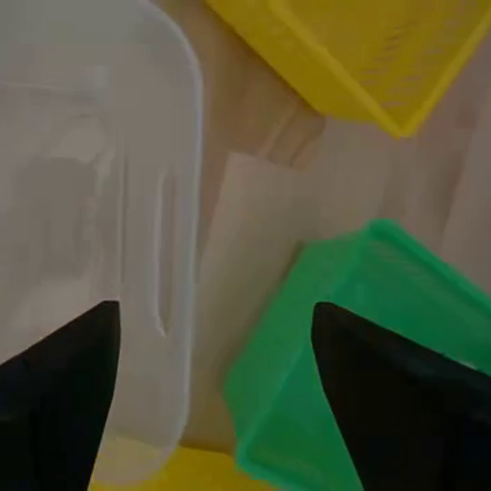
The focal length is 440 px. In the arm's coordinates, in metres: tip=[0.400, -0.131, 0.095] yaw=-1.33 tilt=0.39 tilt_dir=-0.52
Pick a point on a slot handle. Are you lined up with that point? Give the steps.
Slot handle: at (164, 259)
Spot straight below the gripper: (148, 276)
Error right in the image ≈ 0.008 m
Error up in the image ≈ 0.008 m
Image right, in the arm's axes = (cos(yaw), sin(yaw)) = (cos(-1.33), sin(-1.33)) = (0.238, -0.971)
Image up, in the arm's axes = (-sin(yaw), cos(yaw)) = (0.971, 0.238)
Move = error right × image right + error up × image up = 0.008 × (0.238, -0.971) + 0.008 × (0.971, 0.238) = (0.010, -0.006) m
Goal = tip + move = (0.400, -0.131) + (0.010, -0.006) = (0.410, -0.137) m
Distance to move = √(0.010² + (-0.006)²) = 0.012 m
Lined up (within 0.02 m)? 0.012 < 0.02, so yes
